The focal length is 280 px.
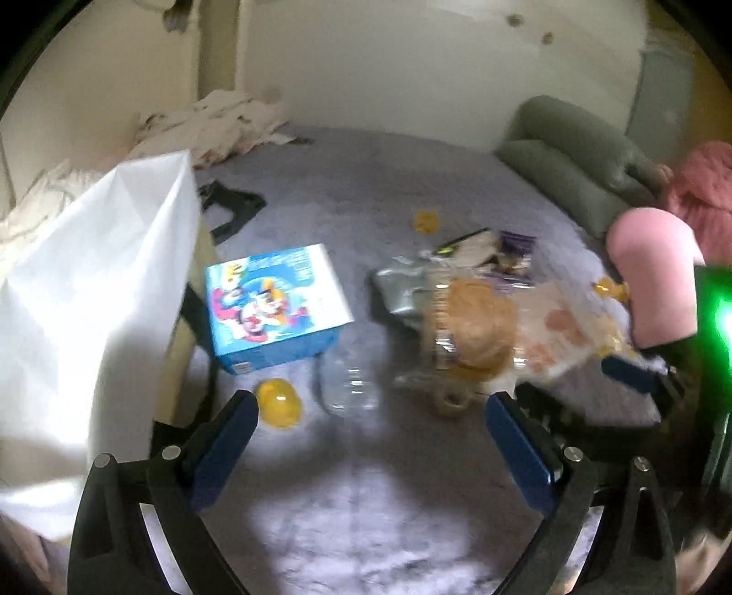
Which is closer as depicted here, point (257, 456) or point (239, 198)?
point (257, 456)

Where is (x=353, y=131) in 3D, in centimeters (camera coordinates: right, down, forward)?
(-6.2, -67.7, 90.3)

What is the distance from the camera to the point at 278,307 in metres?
0.197

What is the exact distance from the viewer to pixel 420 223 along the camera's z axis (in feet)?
1.355

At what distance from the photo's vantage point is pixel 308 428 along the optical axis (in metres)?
0.199

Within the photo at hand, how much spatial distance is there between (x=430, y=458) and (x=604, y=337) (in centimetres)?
23.4

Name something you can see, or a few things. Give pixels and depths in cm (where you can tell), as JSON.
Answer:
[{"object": "yellow dome", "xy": [279, 405], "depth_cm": 18.2}, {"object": "clear plastic bottle", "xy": [350, 385]}, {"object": "blue cartoon box", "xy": [275, 311], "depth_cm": 19.5}, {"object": "bagged round cake", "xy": [478, 323], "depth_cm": 20.9}, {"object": "tape roll", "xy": [451, 401], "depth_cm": 22.0}, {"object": "grey fleece blanket", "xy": [366, 504], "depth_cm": 16.5}]

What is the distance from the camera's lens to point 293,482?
0.169 meters

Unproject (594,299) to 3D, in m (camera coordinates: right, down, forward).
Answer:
(0.394, -0.022, 0.378)

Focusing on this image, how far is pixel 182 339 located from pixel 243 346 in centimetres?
5.8

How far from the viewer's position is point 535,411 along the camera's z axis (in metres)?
0.126

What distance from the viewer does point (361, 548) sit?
0.141 meters

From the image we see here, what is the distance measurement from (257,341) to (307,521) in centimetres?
13.2

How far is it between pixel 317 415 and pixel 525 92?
4.358ft

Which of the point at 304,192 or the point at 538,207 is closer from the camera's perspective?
the point at 304,192

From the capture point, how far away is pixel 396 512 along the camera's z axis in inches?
6.39

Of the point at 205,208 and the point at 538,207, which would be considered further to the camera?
the point at 538,207

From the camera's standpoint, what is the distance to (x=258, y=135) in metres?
0.697
